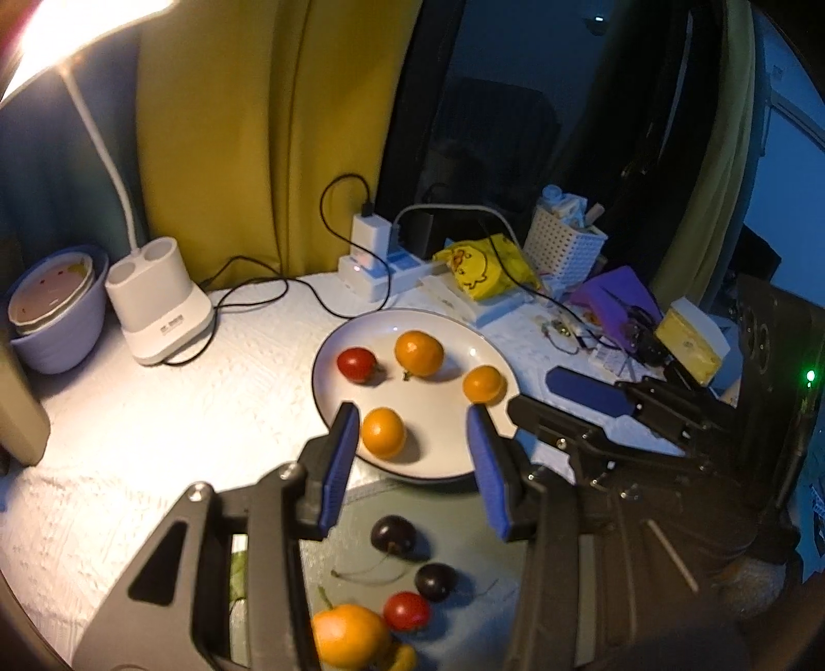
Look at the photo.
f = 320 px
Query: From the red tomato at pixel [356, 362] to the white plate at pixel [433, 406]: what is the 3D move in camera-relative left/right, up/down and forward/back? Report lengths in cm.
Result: 6.4 cm right / 3.9 cm down / 1.1 cm forward
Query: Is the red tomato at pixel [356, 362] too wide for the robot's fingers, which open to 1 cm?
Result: yes
